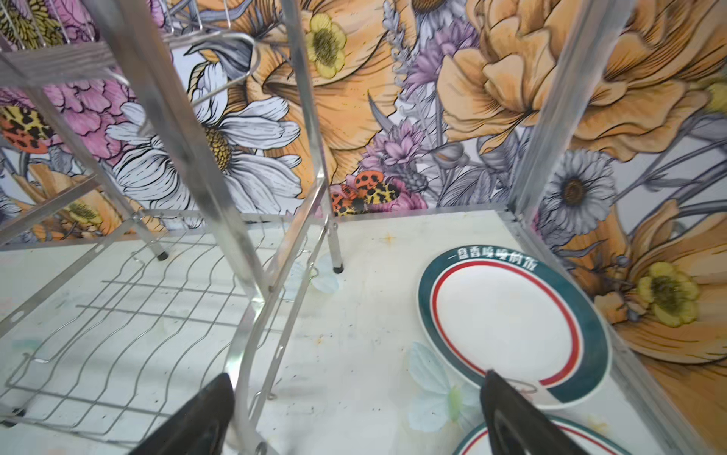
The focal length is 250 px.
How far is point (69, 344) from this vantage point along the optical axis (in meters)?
0.331

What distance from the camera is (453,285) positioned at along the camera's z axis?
0.355 meters

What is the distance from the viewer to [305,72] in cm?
22.4

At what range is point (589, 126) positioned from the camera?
37.1 cm

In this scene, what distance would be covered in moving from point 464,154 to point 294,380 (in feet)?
1.395

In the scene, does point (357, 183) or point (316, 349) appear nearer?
point (316, 349)

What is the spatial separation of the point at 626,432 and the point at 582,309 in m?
0.113

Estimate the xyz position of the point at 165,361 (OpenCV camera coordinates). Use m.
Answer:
(-0.230, 0.138, 0.306)

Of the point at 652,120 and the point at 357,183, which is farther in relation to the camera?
the point at 357,183

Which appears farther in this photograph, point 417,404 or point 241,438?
point 417,404

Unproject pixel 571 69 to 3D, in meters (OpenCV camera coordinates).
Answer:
(0.305, -0.223, 0.361)

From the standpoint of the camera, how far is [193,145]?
0.104 metres

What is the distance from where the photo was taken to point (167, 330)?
1.101ft

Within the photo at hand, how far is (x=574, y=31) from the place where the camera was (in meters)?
0.341

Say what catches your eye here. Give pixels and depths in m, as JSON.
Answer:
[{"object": "teal-rimmed plate", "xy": [511, 315], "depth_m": 0.321}, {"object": "rack", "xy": [243, 275], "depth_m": 0.151}]

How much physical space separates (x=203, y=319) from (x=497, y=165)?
0.535 m

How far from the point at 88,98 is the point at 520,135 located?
26.63 inches

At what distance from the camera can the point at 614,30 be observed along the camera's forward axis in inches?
12.47
